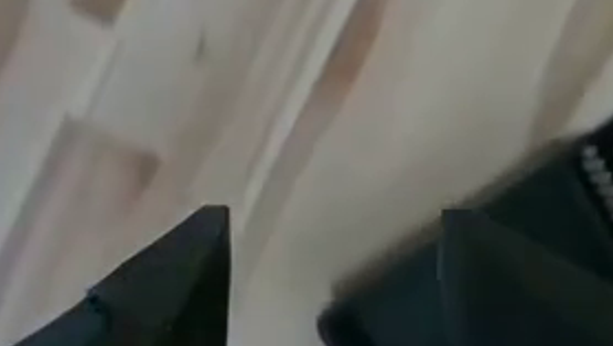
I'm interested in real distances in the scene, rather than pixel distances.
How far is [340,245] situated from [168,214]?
0.258ft

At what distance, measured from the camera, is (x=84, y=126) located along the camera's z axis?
30.1 centimetres

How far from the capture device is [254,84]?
312 mm

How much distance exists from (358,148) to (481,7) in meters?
0.086

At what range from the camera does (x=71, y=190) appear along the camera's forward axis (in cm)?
30.4

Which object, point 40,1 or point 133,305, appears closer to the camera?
point 133,305

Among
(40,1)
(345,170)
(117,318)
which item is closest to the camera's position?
(117,318)

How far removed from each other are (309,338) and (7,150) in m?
0.157

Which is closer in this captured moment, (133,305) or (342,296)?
(133,305)

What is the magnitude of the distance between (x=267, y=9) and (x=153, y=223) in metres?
0.106

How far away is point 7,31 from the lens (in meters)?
0.290

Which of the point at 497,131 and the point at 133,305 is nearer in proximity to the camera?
the point at 133,305

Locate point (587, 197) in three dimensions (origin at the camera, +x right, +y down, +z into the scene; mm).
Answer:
(130, 11, 337)

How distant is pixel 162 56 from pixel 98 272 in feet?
0.321

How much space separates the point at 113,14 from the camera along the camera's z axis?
0.975ft

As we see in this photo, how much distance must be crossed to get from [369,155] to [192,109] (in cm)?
8.2

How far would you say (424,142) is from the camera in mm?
329

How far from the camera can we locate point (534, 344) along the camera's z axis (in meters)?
0.078

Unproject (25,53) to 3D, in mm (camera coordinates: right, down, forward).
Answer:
(-118, -50, 293)

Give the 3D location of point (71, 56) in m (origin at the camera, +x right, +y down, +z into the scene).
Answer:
(-0.100, -0.050, 0.296)

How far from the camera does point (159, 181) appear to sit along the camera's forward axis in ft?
1.019

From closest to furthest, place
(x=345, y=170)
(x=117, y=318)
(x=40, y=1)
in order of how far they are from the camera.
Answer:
1. (x=117, y=318)
2. (x=40, y=1)
3. (x=345, y=170)

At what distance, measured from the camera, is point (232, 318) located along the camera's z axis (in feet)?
1.066
